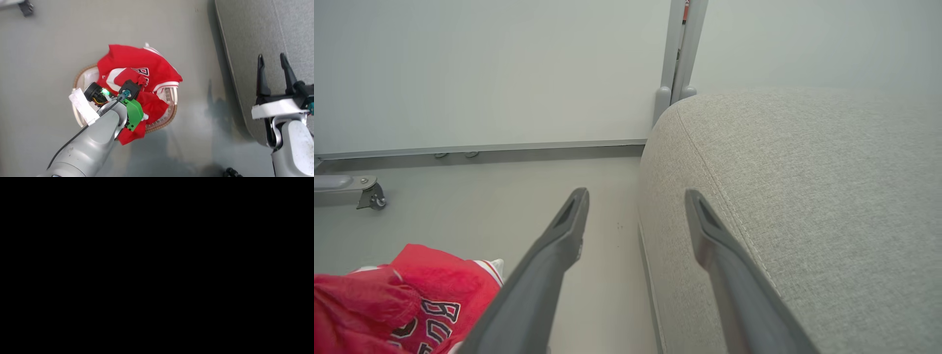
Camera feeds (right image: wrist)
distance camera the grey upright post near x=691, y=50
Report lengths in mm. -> 578 mm.
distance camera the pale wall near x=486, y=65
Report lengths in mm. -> 534 mm.
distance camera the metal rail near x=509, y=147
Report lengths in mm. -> 686 mm.
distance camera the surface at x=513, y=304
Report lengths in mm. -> 60 mm.
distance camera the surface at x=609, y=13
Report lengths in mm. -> 503 mm.
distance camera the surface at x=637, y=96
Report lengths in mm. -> 638 mm.
